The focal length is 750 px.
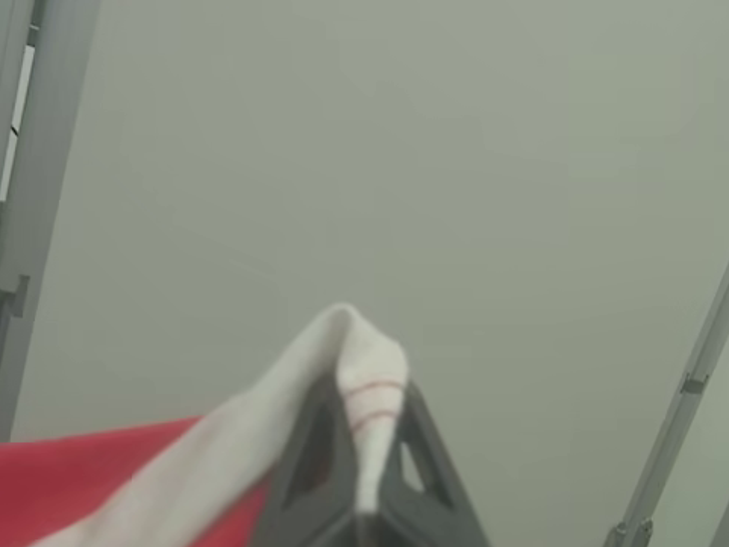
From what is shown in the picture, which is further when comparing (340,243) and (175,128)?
(340,243)

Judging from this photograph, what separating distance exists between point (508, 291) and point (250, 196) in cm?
35.7

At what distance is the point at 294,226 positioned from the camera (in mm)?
692

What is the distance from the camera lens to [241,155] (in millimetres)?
642

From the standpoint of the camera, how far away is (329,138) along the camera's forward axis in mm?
685

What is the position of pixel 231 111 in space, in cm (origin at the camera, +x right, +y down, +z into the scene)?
(-11.0, -13.4, 62.6)

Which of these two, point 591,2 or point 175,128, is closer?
point 175,128

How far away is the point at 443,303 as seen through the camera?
0.823 m

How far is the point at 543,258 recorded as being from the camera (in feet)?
2.936

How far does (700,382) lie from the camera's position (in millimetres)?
1113

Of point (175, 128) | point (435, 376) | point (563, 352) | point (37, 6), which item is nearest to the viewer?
point (37, 6)

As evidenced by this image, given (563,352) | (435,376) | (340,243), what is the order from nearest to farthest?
(340,243) → (435,376) → (563,352)

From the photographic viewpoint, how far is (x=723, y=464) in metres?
1.183

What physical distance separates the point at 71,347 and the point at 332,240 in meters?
0.252

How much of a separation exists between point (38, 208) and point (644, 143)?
708 millimetres

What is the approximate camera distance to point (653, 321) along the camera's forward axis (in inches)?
41.72

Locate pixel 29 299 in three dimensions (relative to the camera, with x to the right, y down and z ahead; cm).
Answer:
(-25.7, 2.0, 57.9)

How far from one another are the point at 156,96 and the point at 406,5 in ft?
0.812

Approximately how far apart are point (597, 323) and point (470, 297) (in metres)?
0.243

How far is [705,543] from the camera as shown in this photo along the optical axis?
123.2 cm

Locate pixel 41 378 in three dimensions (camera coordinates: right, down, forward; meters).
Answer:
(-0.258, 0.084, 0.601)

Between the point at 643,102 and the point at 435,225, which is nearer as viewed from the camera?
the point at 435,225

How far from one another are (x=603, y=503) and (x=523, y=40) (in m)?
0.722
